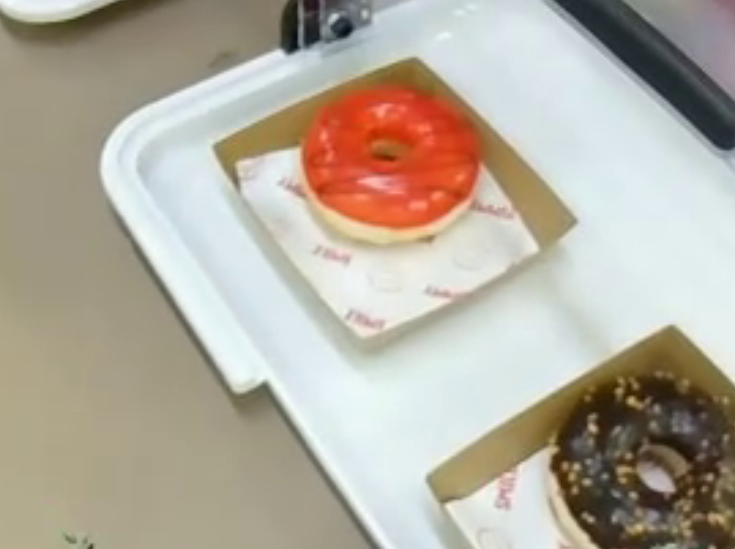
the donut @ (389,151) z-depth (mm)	502
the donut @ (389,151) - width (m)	0.088
